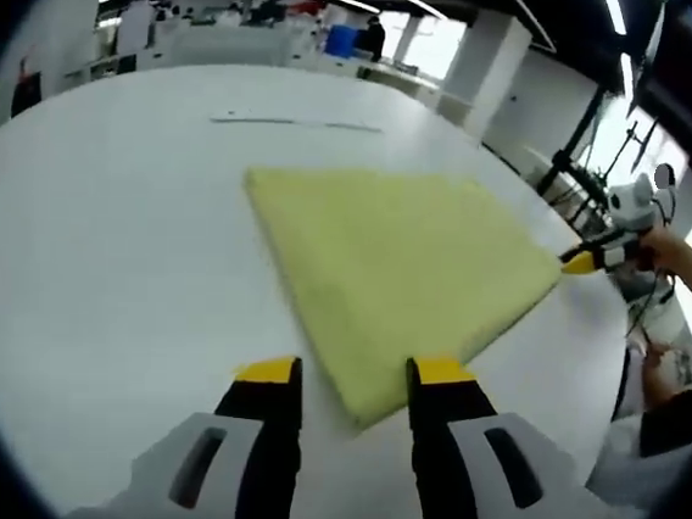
Q: what is distance of the blue bin at column 340, row 42 to the camera
Answer in inches.
A: about 71.4 inches
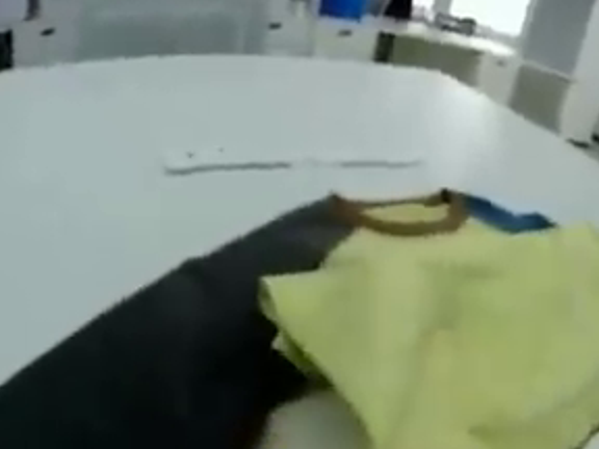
Q: what is distance of point column 566, row 167 to the camera
Answer in inches.
A: about 23.8 inches
